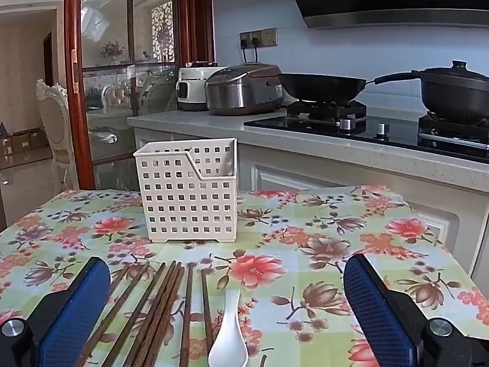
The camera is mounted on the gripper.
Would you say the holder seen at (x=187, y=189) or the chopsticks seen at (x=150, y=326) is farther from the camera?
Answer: That's the holder.
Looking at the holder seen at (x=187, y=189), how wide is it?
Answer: The holder seen at (x=187, y=189): about 14.5 centimeters.
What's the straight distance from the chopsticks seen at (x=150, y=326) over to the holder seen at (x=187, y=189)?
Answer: About 21.3 centimeters.
